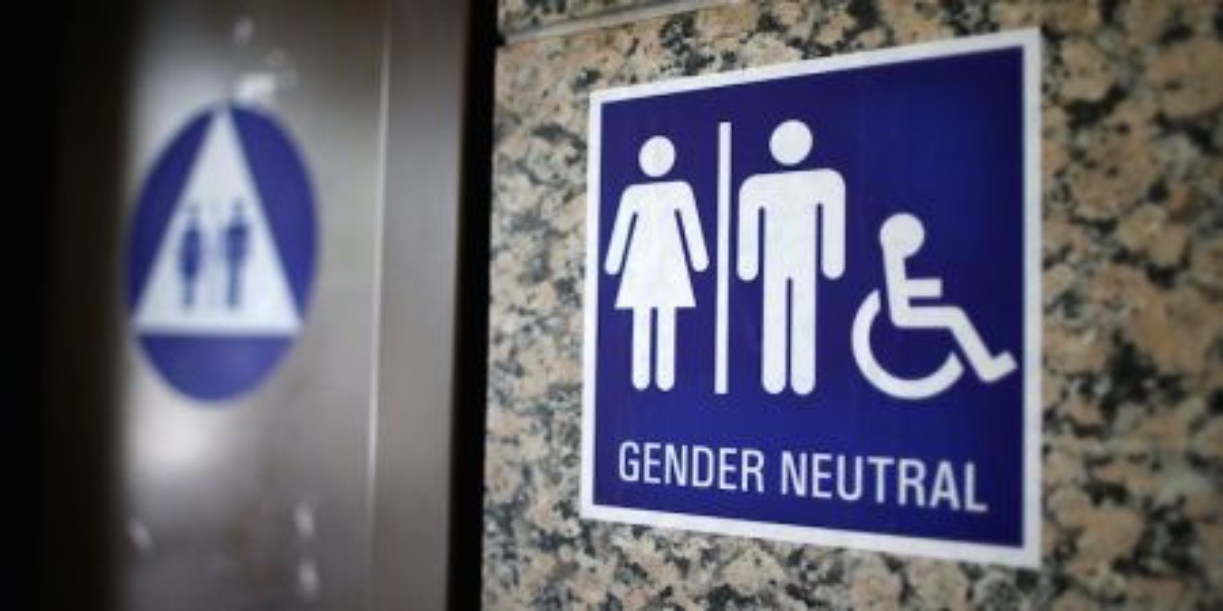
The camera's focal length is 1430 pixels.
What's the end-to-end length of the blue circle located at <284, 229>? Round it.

0.3 m.

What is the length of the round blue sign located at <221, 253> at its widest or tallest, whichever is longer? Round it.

0.3 m.

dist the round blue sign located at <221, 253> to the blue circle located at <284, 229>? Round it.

0.1 m.

